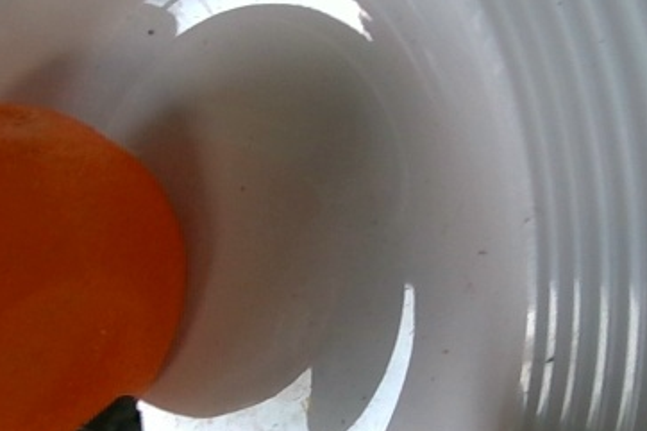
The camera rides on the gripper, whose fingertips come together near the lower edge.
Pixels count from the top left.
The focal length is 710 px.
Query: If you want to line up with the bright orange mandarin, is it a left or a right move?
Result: left
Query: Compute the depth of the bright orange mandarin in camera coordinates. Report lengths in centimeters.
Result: around 11.5 centimeters
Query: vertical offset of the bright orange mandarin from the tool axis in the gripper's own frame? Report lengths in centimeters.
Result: 1.0 centimeters up
